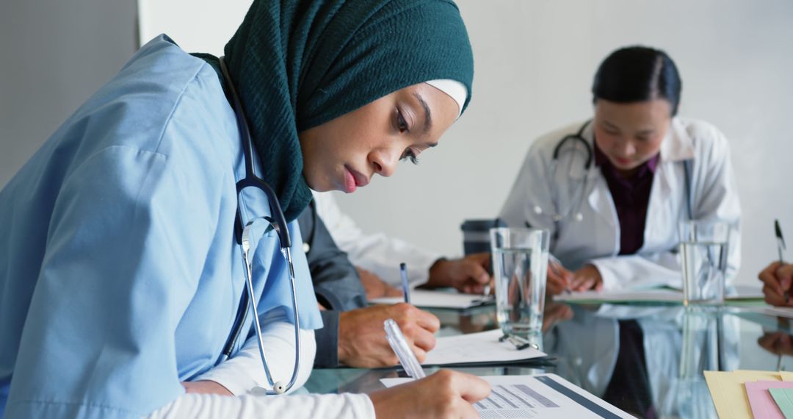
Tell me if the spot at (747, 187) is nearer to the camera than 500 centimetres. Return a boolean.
True
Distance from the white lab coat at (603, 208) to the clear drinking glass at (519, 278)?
Roughly 83.9 centimetres
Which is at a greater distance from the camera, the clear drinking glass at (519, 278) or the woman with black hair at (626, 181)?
The woman with black hair
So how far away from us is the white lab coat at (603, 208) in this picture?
Roughly 238.7 centimetres
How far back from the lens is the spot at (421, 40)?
Roughly 128.5 centimetres
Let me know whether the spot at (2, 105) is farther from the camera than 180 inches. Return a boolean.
False
